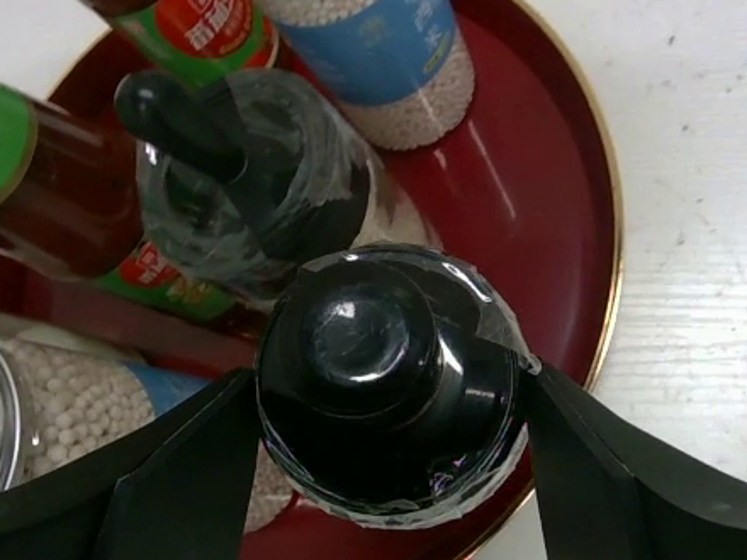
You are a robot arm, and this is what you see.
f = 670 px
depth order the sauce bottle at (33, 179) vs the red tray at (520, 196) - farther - the red tray
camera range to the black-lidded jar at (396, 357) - 10.7 cm
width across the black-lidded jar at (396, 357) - 4.7 cm
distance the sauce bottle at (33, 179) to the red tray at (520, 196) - 17.3 cm
